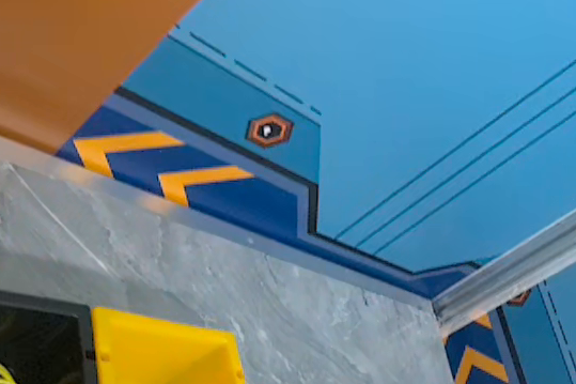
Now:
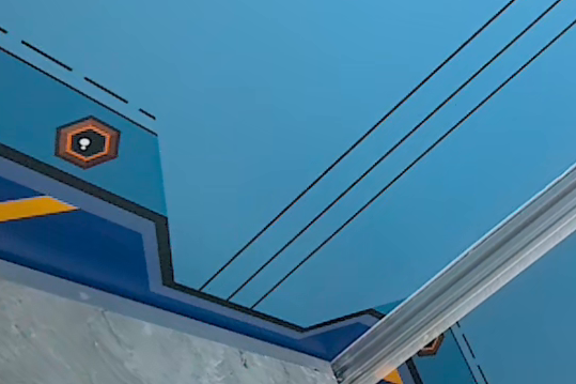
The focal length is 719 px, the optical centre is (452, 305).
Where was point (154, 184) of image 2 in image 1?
[312, 161]
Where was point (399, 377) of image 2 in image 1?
[488, 320]
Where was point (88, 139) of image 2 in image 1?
[270, 128]
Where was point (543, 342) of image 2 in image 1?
out of view
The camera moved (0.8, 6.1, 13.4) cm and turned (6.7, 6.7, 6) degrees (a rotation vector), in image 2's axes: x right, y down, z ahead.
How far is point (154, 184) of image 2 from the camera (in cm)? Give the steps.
Same point in image 1: (312, 161)
Lens distortion: small, but non-square pixels can throw off triangulation
Depth by eye ≈ 59.8 cm
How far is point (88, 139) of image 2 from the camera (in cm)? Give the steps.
Same point in image 1: (270, 128)
Lens distortion: small, but non-square pixels can throw off triangulation
Depth by eye ≈ 53.8 cm
